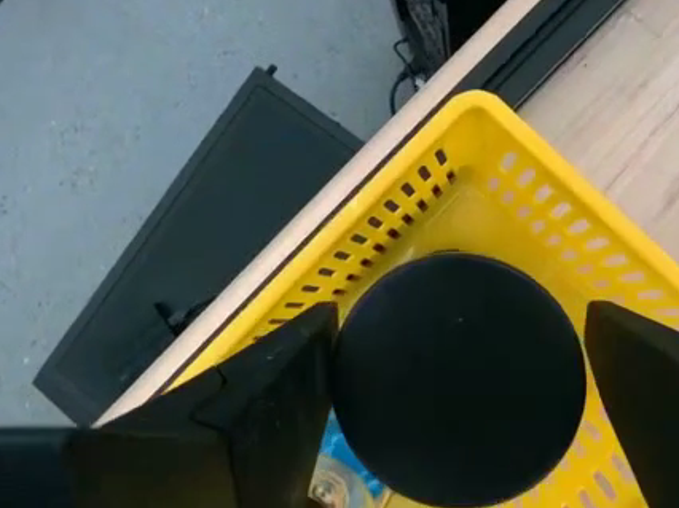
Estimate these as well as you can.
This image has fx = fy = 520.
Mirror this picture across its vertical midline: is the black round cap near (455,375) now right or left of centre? left
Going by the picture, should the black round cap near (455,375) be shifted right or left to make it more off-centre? right
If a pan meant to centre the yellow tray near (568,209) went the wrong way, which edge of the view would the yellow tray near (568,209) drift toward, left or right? right
